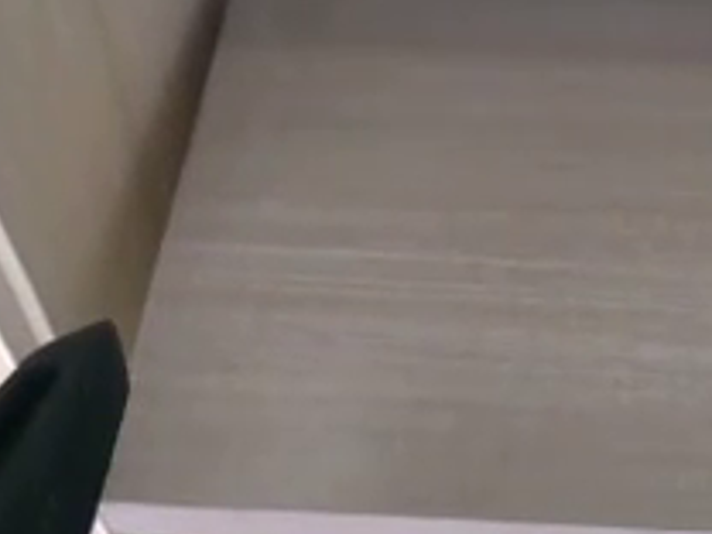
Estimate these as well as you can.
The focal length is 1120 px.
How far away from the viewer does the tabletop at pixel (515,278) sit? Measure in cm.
48.9 cm.

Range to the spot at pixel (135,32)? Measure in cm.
54.8 cm.

